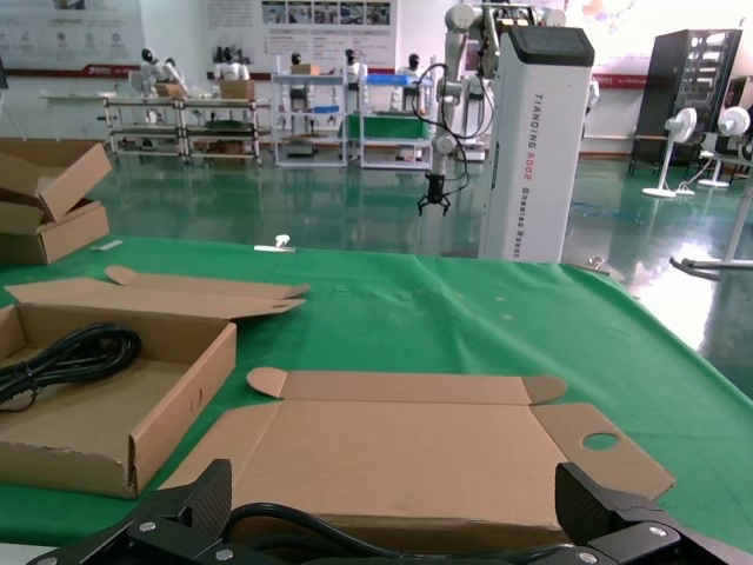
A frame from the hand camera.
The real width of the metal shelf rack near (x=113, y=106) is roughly 691mm.
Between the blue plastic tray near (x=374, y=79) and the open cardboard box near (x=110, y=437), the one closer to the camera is the open cardboard box.
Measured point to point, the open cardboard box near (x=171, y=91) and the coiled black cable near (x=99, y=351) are 5853mm apart.
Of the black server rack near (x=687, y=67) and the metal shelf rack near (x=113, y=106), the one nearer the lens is the black server rack.
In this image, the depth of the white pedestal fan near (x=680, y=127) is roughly 4048mm.
